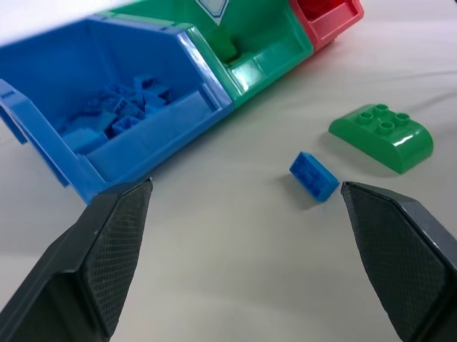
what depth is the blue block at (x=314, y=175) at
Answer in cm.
Estimated at 16.9cm.

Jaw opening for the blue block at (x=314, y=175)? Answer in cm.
It measures about 1.7cm.

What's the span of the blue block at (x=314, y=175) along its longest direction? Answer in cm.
I'd say 3.1cm.

